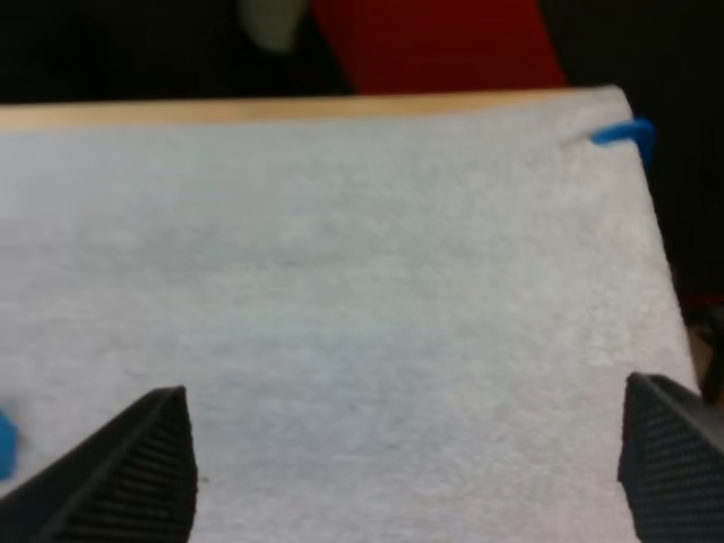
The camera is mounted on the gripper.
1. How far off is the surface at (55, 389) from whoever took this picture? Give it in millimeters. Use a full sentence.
The surface at (55, 389) is at a depth of 522 mm.
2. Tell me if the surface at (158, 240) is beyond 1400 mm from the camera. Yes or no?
no
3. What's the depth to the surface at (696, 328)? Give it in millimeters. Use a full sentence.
Along the camera's viewing axis, the surface at (696, 328) is 1053 mm out.
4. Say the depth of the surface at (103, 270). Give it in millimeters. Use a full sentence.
The camera is separated from the surface at (103, 270) by 599 mm.
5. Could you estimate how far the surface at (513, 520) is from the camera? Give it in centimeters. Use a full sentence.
The camera sees the surface at (513, 520) at a depth of 41.6 cm.
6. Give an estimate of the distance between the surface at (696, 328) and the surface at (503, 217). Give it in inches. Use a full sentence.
Taking depth into account, the surface at (696, 328) and the surface at (503, 217) are 24.3 in apart.
